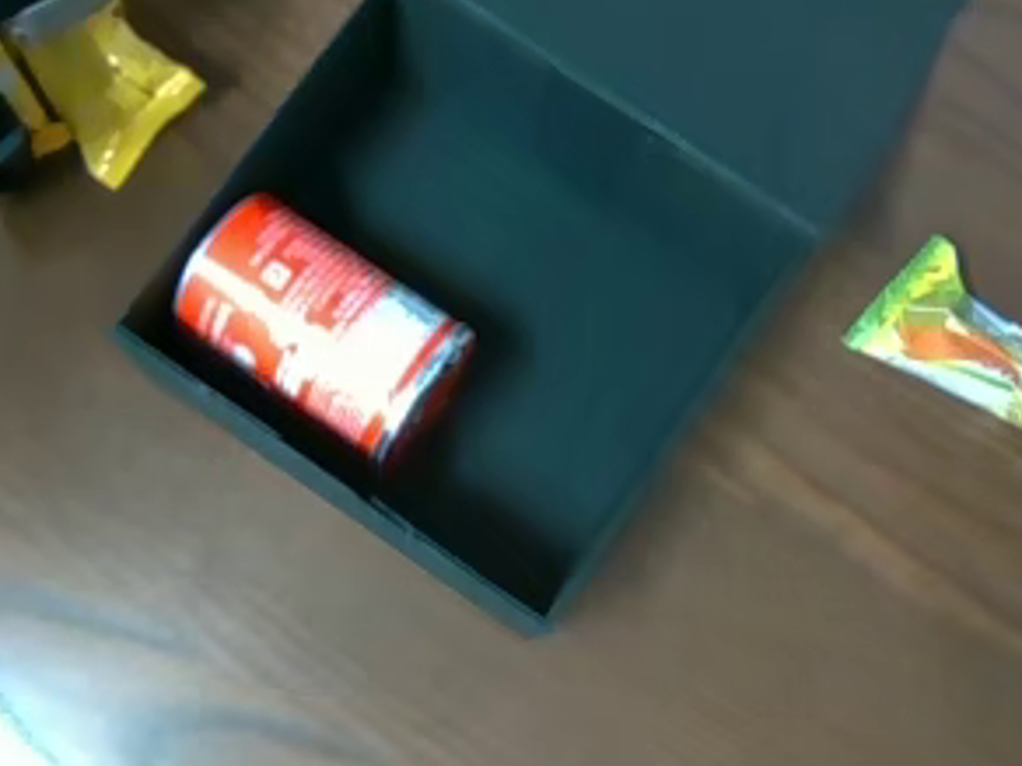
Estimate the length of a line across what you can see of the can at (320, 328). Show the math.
Actual size ≈ 5.9 cm
Endpoints: (277, 390), (365, 264)
Size in pixels = √((365 - 277)² + (390 - 264)²) = 154 px
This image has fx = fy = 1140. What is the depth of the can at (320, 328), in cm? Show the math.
Distance from the camera = focal length × actual size / size in pixels = 1140 × 5.9 / 154 = 43.7 cm
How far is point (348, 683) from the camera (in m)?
0.481
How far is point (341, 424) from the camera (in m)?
0.437
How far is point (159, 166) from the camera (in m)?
0.508
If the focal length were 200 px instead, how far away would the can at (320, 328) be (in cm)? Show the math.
Distance from the camera = focal length × actual size / size in pixels = 200 × 5.9 / 154 = 7.7 cm
